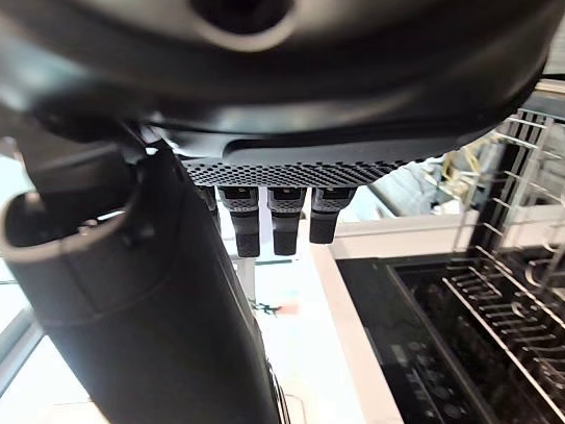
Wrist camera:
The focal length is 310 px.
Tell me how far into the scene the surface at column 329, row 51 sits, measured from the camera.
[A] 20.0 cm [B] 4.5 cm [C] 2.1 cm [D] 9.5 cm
[B]
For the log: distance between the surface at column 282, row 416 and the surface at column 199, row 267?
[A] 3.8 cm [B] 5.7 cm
[B]
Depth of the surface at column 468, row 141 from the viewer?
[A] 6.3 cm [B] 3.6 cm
[A]
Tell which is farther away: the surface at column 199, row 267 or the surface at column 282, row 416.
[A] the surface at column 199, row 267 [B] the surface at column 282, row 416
[B]
